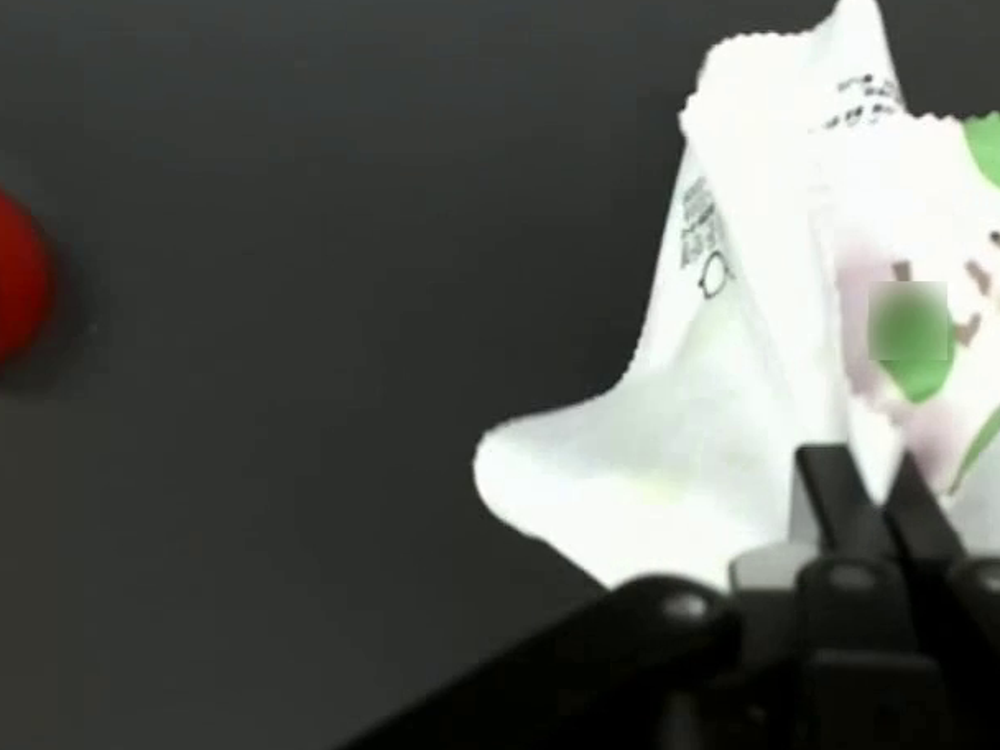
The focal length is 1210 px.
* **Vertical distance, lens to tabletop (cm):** 29.1
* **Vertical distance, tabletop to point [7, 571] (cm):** 0.0
